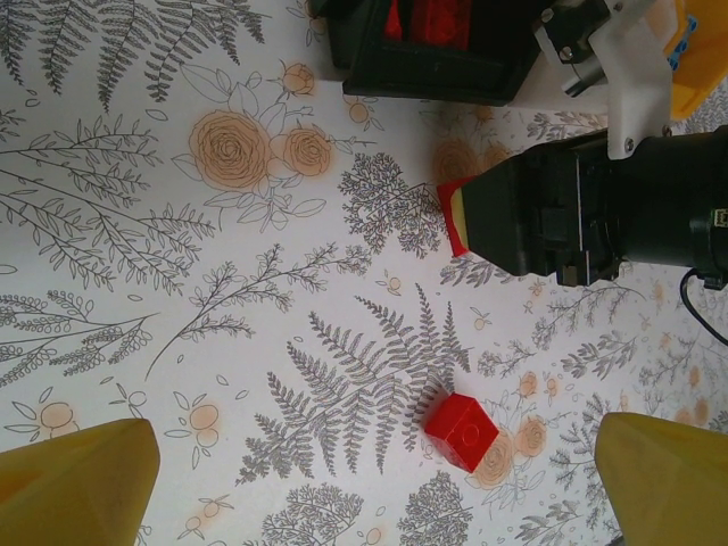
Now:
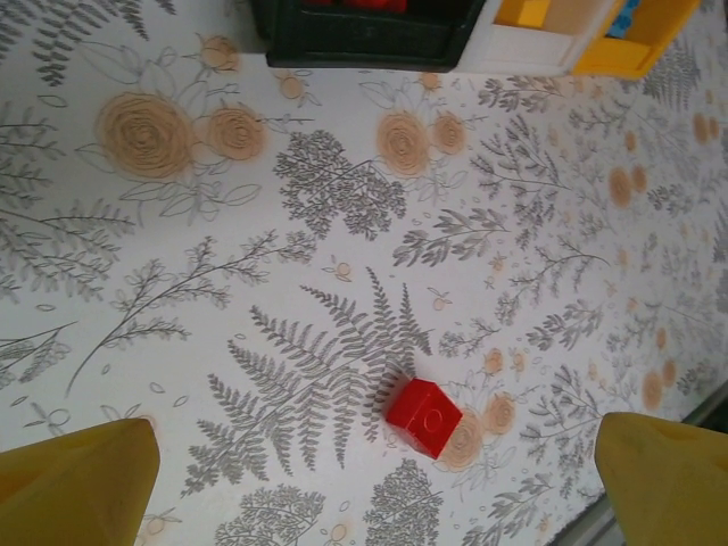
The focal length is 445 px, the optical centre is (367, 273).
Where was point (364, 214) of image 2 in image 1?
[416, 233]
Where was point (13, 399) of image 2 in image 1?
[101, 378]
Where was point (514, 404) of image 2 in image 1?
[546, 428]
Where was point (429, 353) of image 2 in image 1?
[468, 370]
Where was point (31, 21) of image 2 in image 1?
[146, 45]
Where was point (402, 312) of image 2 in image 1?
[445, 328]
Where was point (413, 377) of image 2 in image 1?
[452, 391]
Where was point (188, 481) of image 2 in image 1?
[242, 471]
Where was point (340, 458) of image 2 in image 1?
[380, 464]
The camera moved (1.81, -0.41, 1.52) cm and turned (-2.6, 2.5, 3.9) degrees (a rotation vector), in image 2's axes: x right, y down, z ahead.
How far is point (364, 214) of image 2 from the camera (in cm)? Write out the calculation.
In image 1: (416, 233)
Lens distortion: small
With the camera's turn undone = (416, 233) rotated by (2.6, -2.5, -3.9) degrees = (393, 210)
Shift in x = 393 - 364 = 29 px
Pixels from centre = 393 - 367 = 26 px
Depth = (focal length · move right - pixels from centre · move ahead) / shift = (445 · 1.81 - 26 · 1.52) / 29 = (805.45 - 39.52) / 29 = 765.93 / 29 = 26.4 cm
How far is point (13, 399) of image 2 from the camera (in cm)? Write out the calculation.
In image 1: (101, 378)
Lens distortion: small
With the camera's turn undone = (101, 378) rotated by (2.6, -2.5, -3.9) degrees = (84, 378)
Shift in x = 84 - 13 = 71 px
Pixels from centre = 84 - 367 = -283 px
Depth = (focal length · move right - pixels from centre · move ahead) / shift = (445 · 1.81 - (-283) · 1.52) / 71 = (805.45 - (-430.16)) / 71 = 1235.61 / 71 = 17.4 cm
